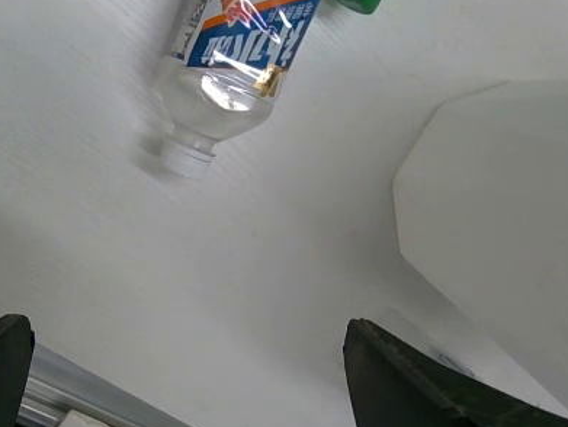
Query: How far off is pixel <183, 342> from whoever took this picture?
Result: 0.416 m.
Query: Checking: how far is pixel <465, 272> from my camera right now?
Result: 0.356 m.
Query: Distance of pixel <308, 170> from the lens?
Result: 0.413 m.
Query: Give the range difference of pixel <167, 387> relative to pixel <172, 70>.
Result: 0.108 m.
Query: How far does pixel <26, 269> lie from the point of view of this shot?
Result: 0.357 m.
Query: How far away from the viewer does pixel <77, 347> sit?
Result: 0.386 m.
